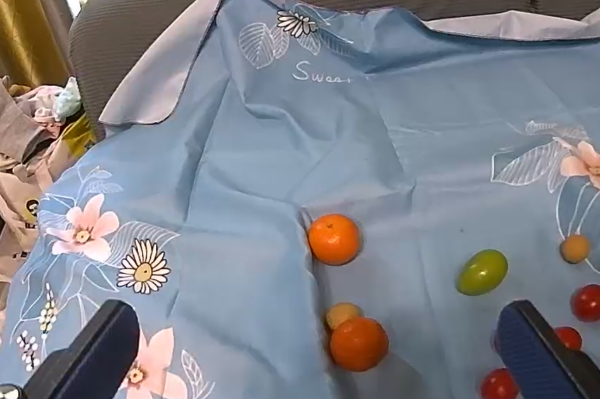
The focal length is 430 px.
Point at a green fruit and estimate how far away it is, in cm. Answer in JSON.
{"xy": [488, 266], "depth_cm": 32.4}
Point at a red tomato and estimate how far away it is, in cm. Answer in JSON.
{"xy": [589, 301], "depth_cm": 28.5}
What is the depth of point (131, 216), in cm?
42.6
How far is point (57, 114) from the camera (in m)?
0.618
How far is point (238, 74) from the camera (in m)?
0.568
